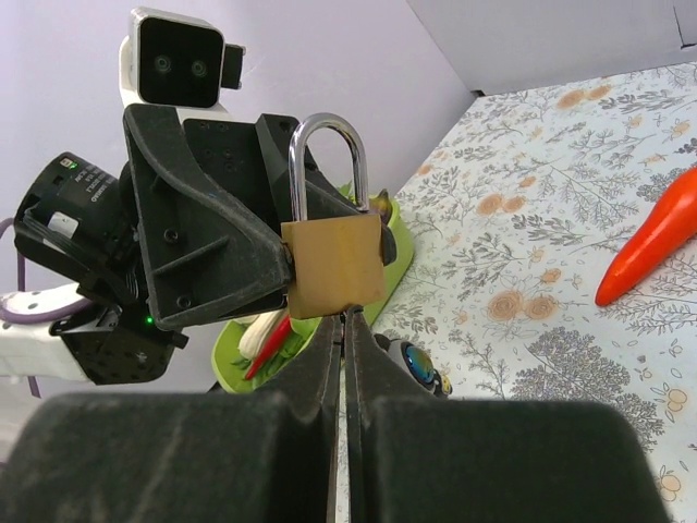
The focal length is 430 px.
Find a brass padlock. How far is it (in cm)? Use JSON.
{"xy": [340, 272], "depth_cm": 14.0}
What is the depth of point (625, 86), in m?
0.55
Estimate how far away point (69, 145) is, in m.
0.61
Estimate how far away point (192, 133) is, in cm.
20.7
